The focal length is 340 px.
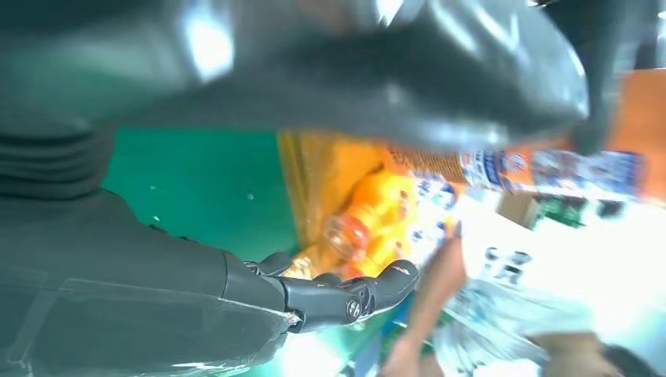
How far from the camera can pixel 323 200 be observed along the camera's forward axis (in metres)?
0.45

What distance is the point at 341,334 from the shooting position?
2.270 ft

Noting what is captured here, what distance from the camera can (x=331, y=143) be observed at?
0.41m

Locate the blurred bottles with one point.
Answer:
(378, 220)

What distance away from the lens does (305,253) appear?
0.47 meters

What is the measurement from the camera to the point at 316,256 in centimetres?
47.9
